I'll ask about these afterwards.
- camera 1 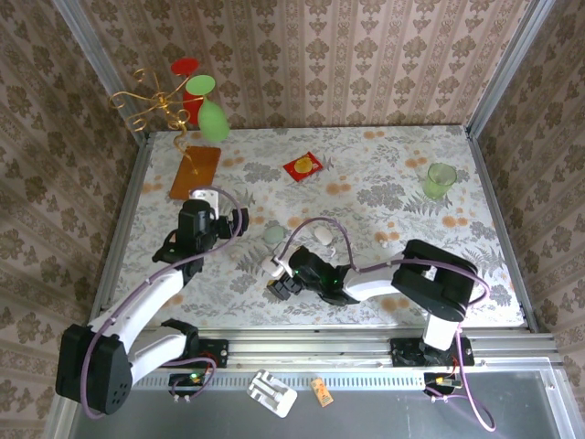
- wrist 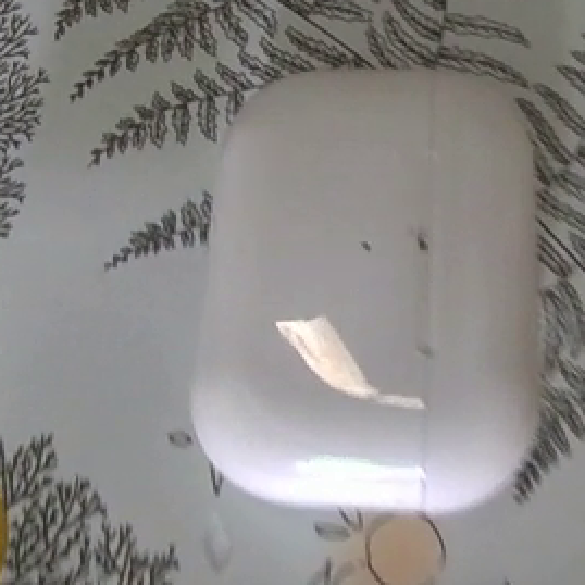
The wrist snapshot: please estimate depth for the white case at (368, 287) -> 11.2 cm
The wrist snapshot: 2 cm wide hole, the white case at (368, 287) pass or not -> no
